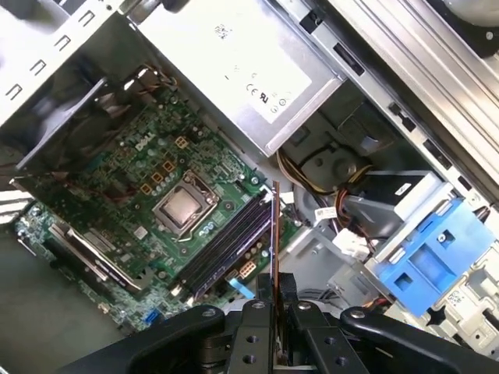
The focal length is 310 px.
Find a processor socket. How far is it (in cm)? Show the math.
Pixel: (189, 202)
Edges: (164, 225), (205, 185)
Apparent size = sqrt((205 - 164)**2 + (225 - 185)**2) = 57 px
Physical size ~ 6.7 cm
Depth = focal length * physical size / apparent size = 310 * 6.7 / 57 = 36.4 cm
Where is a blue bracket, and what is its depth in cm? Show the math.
Pixel: (449, 241)
Edges: (394, 295), (475, 217)
Apparent size = sqrt((475 - 394)**2 + (295 - 217)**2) = 112 px
Physical size ~ 8.0 cm
Depth = focal length * physical size / apparent size = 310 * 8.0 / 112 = 22.1 cm
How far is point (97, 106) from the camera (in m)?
0.237
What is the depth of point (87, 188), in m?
0.358
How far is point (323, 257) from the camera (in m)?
0.391
